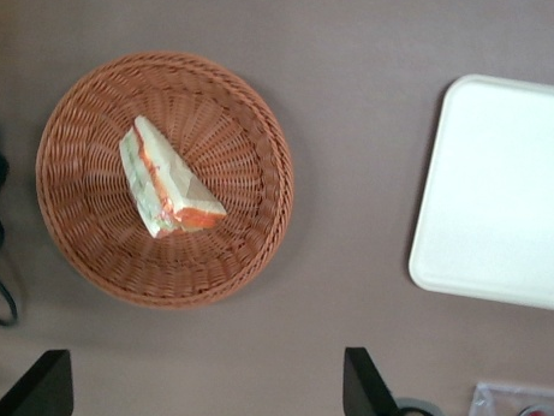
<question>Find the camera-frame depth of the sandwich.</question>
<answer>About 470 millimeters.</answer>
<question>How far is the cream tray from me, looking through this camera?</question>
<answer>About 573 millimeters.</answer>
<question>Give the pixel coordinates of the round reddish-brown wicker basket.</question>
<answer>91,230</answer>
